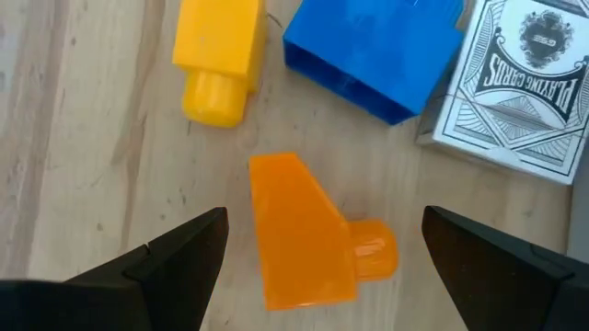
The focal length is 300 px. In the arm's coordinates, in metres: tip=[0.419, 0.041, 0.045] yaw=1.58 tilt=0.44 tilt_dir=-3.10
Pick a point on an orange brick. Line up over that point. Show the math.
Orange brick: pixel (299, 229)
Spot straight below the gripper: (324, 217)
Offset right in the picture ~ -0.009 m
Offset up in the picture ~ -0.004 m
Picture right, in the arm's axes = (cos(yaw), sin(yaw)) = (cos(1.58), sin(1.58)) = (-0.009, 1.000)
Picture up, in the arm's axes = (-sin(yaw), cos(yaw)) = (-1.000, -0.009)
Move = offset right * picture right + offset up * picture up = -0.009 * (-0.009, 1.000) + (-0.004) * (-1.000, -0.009) = (0.004, -0.009) m
Goal = tip + move = (0.419, 0.041) + (0.004, -0.009) = (0.423, 0.032) m
Length of the move = sqrt(0.004**2 + (-0.009)**2) = 0.010 m
Lined up to begin with (within 0.02 m)? 0.010 < 0.02, so yes
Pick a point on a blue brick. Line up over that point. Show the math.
Blue brick: pixel (374, 46)
Spot straight below the gripper: (324, 217)
Offset right in the picture ~ 0.021 m
Offset up in the picture ~ 0.068 m
Picture right, in the arm's axes = (cos(yaw), sin(yaw)) = (cos(1.58), sin(1.58)) = (-0.009, 1.000)
Picture up, in the arm's axes = (-sin(yaw), cos(yaw)) = (-1.000, -0.009)
Move = offset right * picture right + offset up * picture up = 0.021 * (-0.009, 1.000) + 0.068 * (-1.000, -0.009) = (-0.068, 0.020) m
Goal = tip + move = (0.419, 0.041) + (-0.068, 0.020) = (0.351, 0.061) m
Length of the move = sqrt((-0.068)**2 + 0.020**2) = 0.071 m
Lined up to begin with (within 0.02 m)? 0.071 >= 0.02, so no
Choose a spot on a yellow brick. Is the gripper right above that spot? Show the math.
Yellow brick: pixel (221, 55)
Spot straight below the gripper: (324, 217)
Offset right in the picture ~ -0.039 m
Offset up in the picture ~ 0.063 m
Picture right, in the arm's axes = (cos(yaw), sin(yaw)) = (cos(1.58), sin(1.58)) = (-0.009, 1.000)
Picture up, in the arm's axes = (-sin(yaw), cos(yaw)) = (-1.000, -0.009)
Move = offset right * picture right + offset up * picture up = -0.039 * (-0.009, 1.000) + 0.063 * (-1.000, -0.009) = (-0.063, -0.040) m
Goal = tip + move = (0.419, 0.041) + (-0.063, -0.040) = (0.356, 0.001) m
Length of the move = sqrt((-0.063)**2 + (-0.040)**2) = 0.075 m
Lined up (within 0.02 m)? 0.075 >= 0.02, so no
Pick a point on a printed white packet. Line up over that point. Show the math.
Printed white packet: pixel (520, 78)
Spot straight below the gripper: (324, 217)
Offset right in the picture ~ 0.089 m
Offset up in the picture ~ 0.060 m
Picture right, in the arm's axes = (cos(yaw), sin(yaw)) = (cos(1.58), sin(1.58)) = (-0.009, 1.000)
Picture up, in the arm's axes = (-sin(yaw), cos(yaw)) = (-1.000, -0.009)
Move = offset right * picture right + offset up * picture up = 0.089 * (-0.009, 1.000) + 0.060 * (-1.000, -0.009) = (-0.061, 0.088) m
Goal = tip + move = (0.419, 0.041) + (-0.061, 0.088) = (0.358, 0.129) m
Length of the move = sqrt((-0.061)**2 + 0.088**2) = 0.107 m
Lined up to begin with (within 0.02 m)? 0.107 >= 0.02, so no
